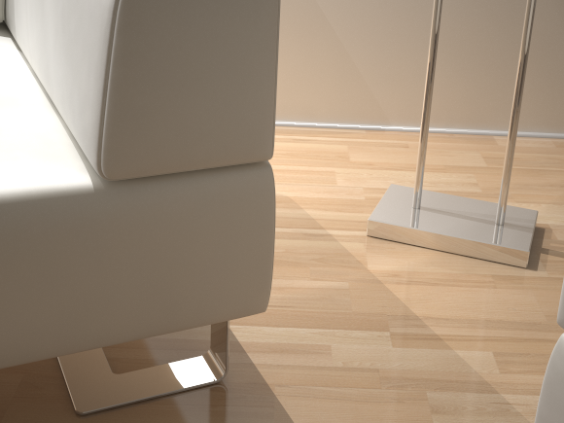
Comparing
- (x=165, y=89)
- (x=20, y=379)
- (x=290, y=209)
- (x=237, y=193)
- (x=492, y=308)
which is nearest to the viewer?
(x=165, y=89)

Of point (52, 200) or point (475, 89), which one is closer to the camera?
point (52, 200)

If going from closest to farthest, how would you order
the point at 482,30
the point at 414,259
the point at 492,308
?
the point at 492,308 < the point at 414,259 < the point at 482,30

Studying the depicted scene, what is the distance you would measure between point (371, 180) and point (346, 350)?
63 cm

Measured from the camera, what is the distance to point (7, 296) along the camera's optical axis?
2.72 ft

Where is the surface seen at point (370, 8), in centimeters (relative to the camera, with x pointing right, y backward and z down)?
(21, -197, -48)

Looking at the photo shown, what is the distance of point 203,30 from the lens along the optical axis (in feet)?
2.62

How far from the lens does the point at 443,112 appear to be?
2.08m

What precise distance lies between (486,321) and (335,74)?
887mm

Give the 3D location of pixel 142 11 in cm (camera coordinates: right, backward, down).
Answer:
(-13, -77, -18)

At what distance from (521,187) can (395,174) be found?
0.27 meters

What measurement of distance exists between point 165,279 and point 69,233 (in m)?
0.12

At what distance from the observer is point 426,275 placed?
57.4 inches

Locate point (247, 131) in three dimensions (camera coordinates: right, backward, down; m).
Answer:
(-0.04, -0.87, -0.08)

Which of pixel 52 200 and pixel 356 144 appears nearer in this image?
pixel 52 200

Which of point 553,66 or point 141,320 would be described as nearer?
point 141,320

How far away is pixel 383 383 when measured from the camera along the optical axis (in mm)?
1189

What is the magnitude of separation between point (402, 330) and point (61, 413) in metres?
0.51

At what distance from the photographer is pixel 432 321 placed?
1.33 m

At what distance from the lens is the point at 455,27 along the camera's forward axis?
78.5 inches

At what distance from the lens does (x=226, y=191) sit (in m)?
0.89

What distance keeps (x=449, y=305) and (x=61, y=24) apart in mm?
766

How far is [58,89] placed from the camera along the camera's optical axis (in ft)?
3.11
